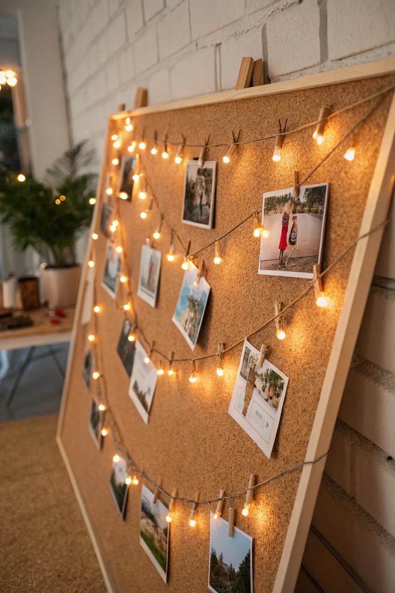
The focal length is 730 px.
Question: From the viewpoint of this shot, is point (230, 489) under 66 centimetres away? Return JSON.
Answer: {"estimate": false}

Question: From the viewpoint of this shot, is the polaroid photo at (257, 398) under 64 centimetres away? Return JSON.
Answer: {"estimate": false}

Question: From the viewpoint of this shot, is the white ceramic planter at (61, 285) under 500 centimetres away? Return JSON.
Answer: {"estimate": true}

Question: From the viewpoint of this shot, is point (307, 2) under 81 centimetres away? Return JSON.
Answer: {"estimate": false}

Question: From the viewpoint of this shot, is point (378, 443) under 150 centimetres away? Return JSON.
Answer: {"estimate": true}

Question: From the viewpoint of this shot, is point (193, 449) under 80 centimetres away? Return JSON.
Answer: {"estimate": false}

